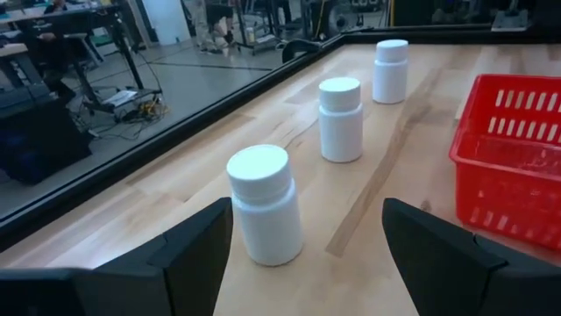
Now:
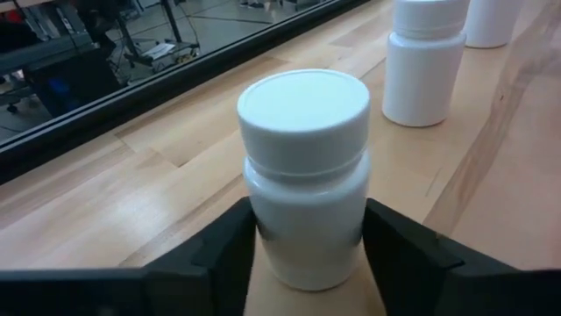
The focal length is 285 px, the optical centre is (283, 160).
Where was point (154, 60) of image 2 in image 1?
[116, 107]
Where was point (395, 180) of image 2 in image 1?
[329, 197]
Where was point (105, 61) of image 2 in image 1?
[65, 111]
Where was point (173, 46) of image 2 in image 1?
[135, 92]
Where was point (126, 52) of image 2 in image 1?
[85, 100]
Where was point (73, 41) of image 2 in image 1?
[30, 93]
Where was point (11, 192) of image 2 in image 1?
[53, 232]
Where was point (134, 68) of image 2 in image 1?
[95, 116]
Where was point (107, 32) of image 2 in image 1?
[63, 80]
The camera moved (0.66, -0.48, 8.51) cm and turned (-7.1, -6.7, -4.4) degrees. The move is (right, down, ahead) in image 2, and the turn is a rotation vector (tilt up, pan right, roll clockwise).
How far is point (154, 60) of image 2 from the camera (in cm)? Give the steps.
Match in image 1: (116, 107)
Lens distortion: small
Without the rotation = (116, 107) rotated by (7.1, 6.7, 4.4) degrees = (159, 62)
Disparity in x = 159 - 154 = 5 px, too small to triangulate
Depth ≈ 277.3 cm
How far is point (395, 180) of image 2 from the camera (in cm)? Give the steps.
Match in image 1: (329, 197)
Lens distortion: small
Without the rotation = (329, 197) rotated by (7.1, 6.7, 4.4) degrees = (362, 167)
Disparity in x = 362 - 395 = -33 px
Pixels from centre = 362 - 283 = 79 px
Depth = (focal length · move right - pixels from centre · move ahead) / disparity = (285 · 0.66 - 79 · 8.51) / (-33) = (188.1 - 672.29) / (-33) = -484.19 / (-33) = 14.7 cm
